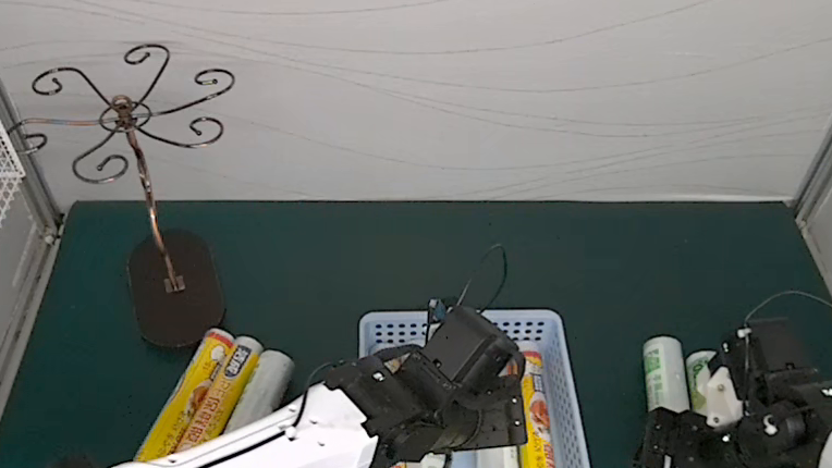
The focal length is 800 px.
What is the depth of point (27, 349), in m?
1.068
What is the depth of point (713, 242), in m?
1.206
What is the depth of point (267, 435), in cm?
52.4
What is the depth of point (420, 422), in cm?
59.5
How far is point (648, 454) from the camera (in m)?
0.770
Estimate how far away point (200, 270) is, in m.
1.126
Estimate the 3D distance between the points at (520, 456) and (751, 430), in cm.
30.9
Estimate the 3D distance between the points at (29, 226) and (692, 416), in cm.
99.3
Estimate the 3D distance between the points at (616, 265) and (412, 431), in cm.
68.8
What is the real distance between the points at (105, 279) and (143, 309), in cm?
8.4
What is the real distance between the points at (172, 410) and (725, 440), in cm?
62.0
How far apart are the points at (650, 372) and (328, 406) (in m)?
0.579
